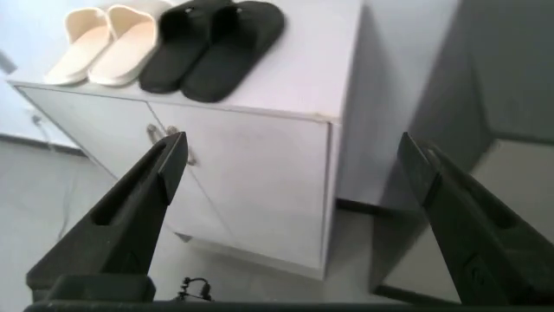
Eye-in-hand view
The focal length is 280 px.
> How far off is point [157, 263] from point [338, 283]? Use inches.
23.6
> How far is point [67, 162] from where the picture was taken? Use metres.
1.159
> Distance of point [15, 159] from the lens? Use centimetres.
119.9
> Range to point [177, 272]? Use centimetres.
92.9
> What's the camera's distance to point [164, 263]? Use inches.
37.2
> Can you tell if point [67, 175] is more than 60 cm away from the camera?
Yes
